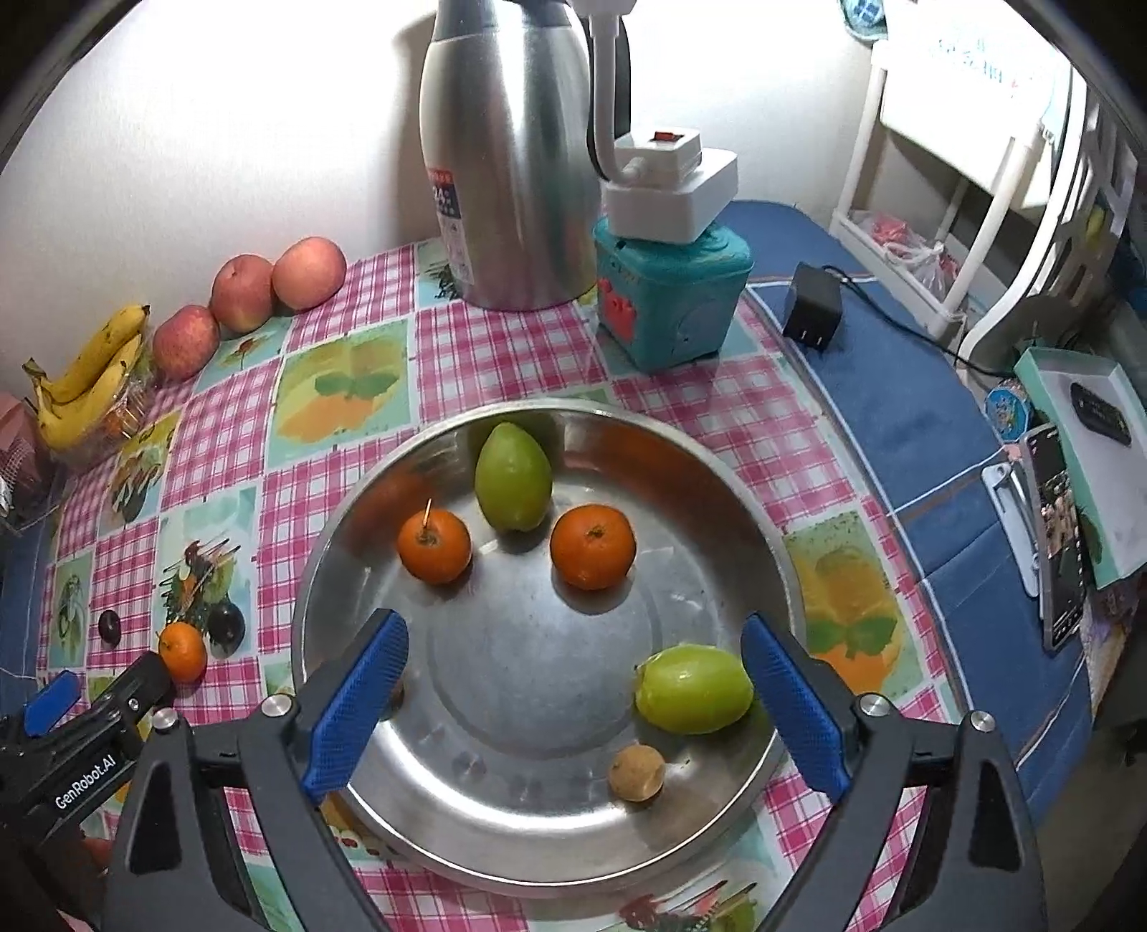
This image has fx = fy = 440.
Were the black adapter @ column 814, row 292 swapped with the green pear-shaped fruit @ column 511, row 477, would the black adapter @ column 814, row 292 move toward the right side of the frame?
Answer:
no
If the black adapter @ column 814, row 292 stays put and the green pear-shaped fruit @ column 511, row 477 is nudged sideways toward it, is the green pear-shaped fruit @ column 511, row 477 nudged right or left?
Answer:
right
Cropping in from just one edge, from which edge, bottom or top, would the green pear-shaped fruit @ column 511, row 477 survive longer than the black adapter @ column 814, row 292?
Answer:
top
